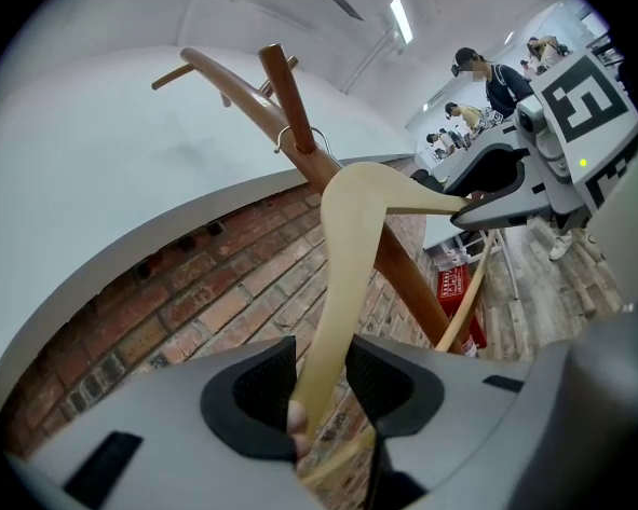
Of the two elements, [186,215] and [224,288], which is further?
[224,288]

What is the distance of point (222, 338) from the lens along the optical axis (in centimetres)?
28.1

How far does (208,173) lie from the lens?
0.839ft

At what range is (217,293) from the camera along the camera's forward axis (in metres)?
0.31

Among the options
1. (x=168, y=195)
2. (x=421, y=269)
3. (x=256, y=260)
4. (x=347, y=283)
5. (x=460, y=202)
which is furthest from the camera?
(x=421, y=269)

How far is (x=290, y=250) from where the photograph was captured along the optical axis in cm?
45.8

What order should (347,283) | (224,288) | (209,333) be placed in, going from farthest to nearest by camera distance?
(224,288), (209,333), (347,283)

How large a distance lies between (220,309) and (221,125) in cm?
45.7

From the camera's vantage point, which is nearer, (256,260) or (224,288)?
(224,288)

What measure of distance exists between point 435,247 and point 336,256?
45.75 inches

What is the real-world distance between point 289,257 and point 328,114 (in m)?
0.96

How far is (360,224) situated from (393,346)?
8.2cm

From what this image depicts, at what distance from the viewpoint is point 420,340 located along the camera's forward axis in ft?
2.00

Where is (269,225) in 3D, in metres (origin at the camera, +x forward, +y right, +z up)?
(0.453, -0.142, 0.084)

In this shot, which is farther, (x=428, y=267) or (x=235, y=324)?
(x=428, y=267)

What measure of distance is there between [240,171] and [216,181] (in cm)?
5.9

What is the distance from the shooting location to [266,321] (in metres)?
0.34

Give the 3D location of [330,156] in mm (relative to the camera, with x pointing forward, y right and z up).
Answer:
(143, 12, 94)

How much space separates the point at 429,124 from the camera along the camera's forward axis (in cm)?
307.7

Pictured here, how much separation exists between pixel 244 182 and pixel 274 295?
0.26 meters

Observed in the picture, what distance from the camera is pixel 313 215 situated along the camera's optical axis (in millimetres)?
568

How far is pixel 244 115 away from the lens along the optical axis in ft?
1.26

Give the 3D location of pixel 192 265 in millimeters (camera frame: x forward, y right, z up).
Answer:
(304, -277, -22)
